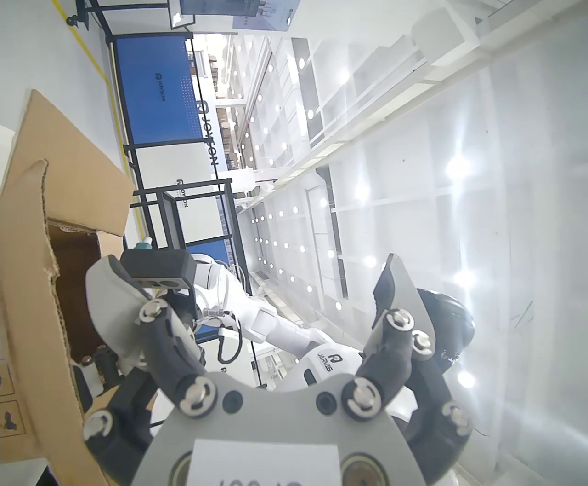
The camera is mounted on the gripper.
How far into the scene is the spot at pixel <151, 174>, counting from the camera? 2.905m
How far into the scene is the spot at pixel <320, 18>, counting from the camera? 2.942m
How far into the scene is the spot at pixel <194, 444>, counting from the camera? 0.049m
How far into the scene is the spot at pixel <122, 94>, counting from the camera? 2.638m
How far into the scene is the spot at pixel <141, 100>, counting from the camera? 2.714m
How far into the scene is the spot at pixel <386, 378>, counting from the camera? 0.063m
